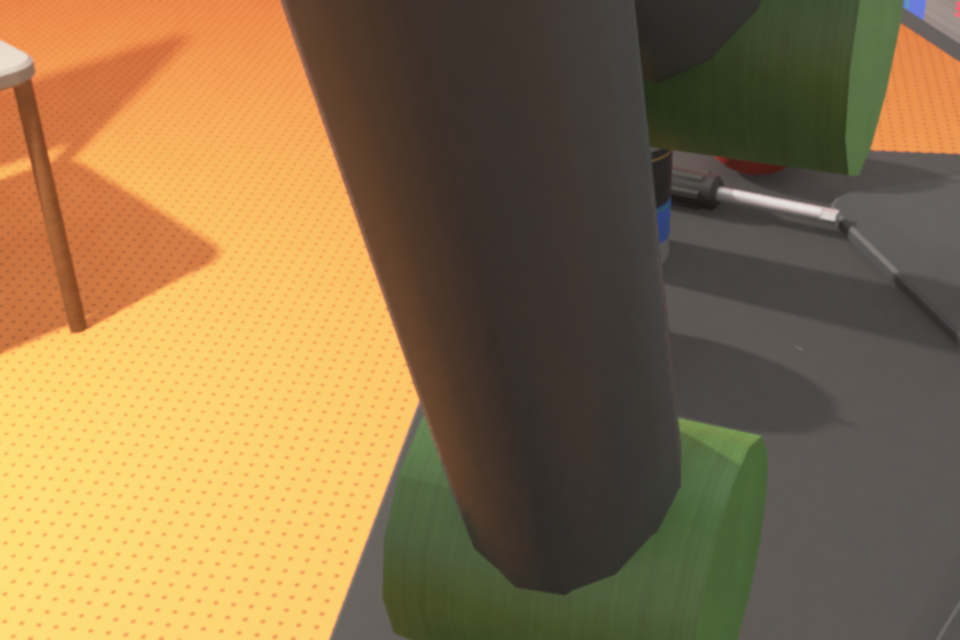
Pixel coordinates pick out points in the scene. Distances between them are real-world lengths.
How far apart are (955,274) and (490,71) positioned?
0.597 meters

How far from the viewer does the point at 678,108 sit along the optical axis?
1.193ft

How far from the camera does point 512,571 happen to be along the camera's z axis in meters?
0.414

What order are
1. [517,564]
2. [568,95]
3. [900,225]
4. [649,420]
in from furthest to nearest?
1. [900,225]
2. [517,564]
3. [649,420]
4. [568,95]

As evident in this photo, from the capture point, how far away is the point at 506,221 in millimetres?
292

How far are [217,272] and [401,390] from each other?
50.4 centimetres

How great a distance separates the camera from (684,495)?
413 mm

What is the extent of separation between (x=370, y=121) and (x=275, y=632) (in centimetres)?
144.2

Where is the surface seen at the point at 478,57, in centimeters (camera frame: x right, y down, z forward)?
(0.0, -4.9, 25.8)

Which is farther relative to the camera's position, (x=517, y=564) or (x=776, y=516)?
(x=776, y=516)

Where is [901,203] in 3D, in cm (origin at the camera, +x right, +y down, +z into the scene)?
(26.6, -7.4, 86.9)

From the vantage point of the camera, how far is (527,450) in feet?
1.169

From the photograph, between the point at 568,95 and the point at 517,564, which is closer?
the point at 568,95

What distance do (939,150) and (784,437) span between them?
2163 mm

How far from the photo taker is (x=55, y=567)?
1753mm

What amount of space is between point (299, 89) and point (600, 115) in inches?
112.46

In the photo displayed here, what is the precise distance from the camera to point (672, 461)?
400 millimetres

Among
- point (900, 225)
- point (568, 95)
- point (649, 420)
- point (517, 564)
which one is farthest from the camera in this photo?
point (900, 225)

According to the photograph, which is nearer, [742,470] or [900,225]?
[742,470]

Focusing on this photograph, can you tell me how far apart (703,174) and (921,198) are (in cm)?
13.8

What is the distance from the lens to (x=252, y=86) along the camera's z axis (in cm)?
309.3

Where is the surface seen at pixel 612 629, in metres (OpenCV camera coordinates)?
(0.040, 0.093, 0.413)

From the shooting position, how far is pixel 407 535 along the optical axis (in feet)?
1.425
